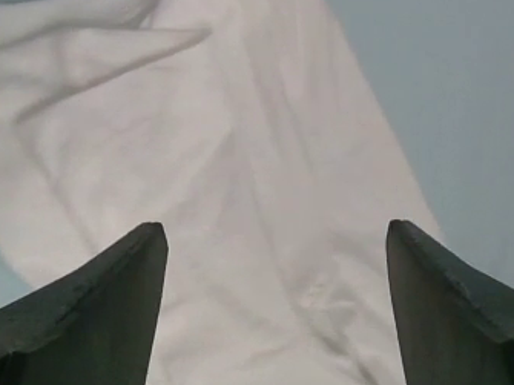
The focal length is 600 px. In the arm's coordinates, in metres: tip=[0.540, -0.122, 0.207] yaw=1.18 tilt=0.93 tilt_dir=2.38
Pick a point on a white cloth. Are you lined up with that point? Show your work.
White cloth: at (187, 92)
Where the gripper would land, going straight down: (124, 177)
Gap right in the image: about 0.034 m
Gap up in the image: about 0.043 m
Image right, in the arm's axes = (cos(yaw), sin(yaw)) = (cos(1.18), sin(1.18)) = (0.381, 0.925)
Image up, in the arm's axes = (-sin(yaw), cos(yaw)) = (-0.925, 0.381)
Move = gap right * image right + gap up * image up = 0.034 * (0.381, 0.925) + 0.043 * (-0.925, 0.381) = (-0.027, 0.048) m
New position = tip + move = (0.540, -0.122) + (-0.027, 0.048) = (0.513, -0.074) m
Distance to move = sqrt((-0.027)^2 + 0.048^2) = 0.055 m
Lined up (within 0.02 m)? 0.055 >= 0.02, so no
